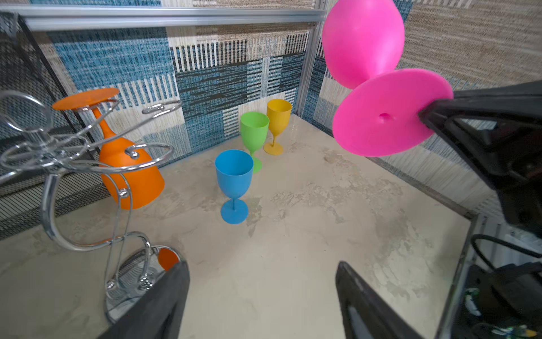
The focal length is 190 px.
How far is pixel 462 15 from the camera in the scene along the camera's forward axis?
18.32 inches

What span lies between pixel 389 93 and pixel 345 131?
0.128 feet

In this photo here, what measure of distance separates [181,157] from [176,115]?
0.481 ft

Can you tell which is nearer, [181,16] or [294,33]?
[181,16]

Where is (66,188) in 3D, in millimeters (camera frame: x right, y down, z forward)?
(-472, 55, 463)

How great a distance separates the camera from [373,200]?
58.4 cm

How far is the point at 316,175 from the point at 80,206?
0.680m

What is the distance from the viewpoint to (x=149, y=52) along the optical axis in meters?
0.462

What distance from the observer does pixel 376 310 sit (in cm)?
6.7

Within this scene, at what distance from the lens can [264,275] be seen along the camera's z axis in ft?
1.355

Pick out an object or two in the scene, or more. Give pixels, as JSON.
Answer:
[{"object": "orange wine glass", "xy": [132, 176]}]

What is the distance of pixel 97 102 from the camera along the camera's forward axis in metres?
0.253

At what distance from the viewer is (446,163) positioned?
0.598 metres

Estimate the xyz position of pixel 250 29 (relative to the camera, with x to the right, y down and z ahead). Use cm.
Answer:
(-3.0, -39.8, 60.1)

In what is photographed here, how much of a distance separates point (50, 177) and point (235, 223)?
1.201 ft

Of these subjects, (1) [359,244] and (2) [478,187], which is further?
(2) [478,187]

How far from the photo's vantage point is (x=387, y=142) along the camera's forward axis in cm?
16.1

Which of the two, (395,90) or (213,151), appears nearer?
(395,90)
